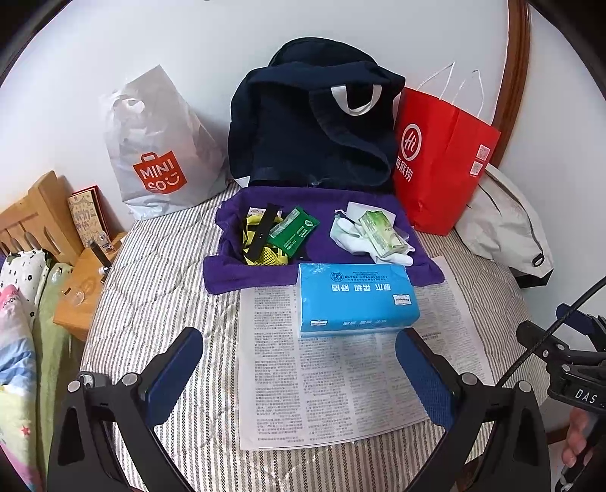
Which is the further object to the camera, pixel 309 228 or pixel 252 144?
pixel 252 144

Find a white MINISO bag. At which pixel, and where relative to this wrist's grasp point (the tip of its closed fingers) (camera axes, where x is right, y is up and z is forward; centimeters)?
(159, 148), offset (-23.2, 22.6, 17.1)

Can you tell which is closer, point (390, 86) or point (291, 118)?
point (390, 86)

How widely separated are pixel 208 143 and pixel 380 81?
357mm

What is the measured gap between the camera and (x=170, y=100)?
0.260 meters

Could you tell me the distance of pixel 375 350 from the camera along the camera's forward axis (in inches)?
11.38

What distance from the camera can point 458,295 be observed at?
0.349 meters

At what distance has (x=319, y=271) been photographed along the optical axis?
0.296m

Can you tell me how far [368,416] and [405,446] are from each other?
0.070m

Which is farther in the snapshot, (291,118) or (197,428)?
(291,118)

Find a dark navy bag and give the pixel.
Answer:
[314,117]

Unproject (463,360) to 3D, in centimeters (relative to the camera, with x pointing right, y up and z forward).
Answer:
(25.1, -15.0, 26.9)

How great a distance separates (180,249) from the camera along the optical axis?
388 mm

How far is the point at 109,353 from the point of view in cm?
24.7

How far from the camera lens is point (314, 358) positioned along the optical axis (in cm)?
28.0

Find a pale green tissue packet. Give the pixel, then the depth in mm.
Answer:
[383, 235], 334 mm

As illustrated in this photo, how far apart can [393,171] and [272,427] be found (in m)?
0.554

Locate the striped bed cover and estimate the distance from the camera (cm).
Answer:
(159, 273), 35.2 cm

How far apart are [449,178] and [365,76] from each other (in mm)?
239

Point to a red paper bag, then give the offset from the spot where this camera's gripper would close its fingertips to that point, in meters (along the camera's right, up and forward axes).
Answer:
(439, 159), offset (0.252, 0.221, 0.201)

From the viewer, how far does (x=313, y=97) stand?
0.323 m

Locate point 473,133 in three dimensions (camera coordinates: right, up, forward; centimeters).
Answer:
(30.0, 22.4, 27.0)

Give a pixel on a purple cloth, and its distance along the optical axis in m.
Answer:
[322,242], 0.405 m
